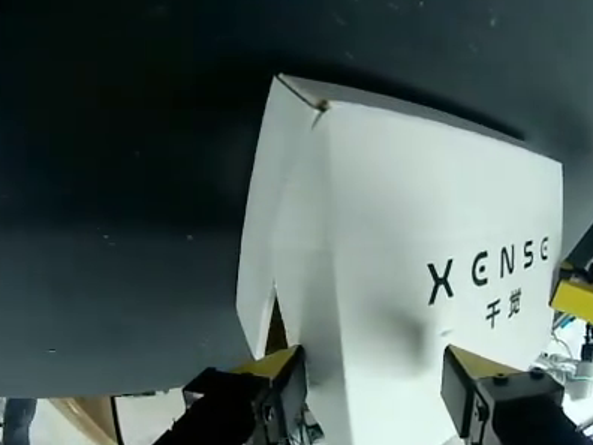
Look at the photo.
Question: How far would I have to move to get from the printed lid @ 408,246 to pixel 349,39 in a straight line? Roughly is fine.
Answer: Roughly 9 cm.

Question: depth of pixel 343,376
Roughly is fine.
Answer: Roughly 10 cm.

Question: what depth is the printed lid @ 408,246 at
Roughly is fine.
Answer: Roughly 10 cm.

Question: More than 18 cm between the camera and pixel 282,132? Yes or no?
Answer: No.

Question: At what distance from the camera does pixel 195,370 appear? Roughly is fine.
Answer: Roughly 23 cm.

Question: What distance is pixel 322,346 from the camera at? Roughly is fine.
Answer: Roughly 10 cm.

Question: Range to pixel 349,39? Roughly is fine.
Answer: Roughly 11 cm.

